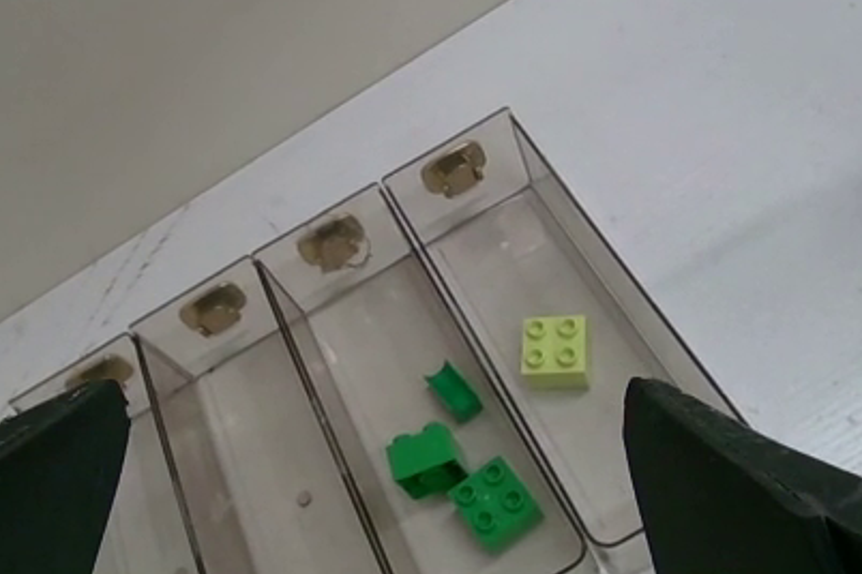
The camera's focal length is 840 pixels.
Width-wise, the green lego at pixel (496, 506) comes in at 0.031 metres.
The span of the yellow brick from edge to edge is 0.031 metres.
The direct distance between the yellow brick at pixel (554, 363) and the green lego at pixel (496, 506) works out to 0.077 metres.
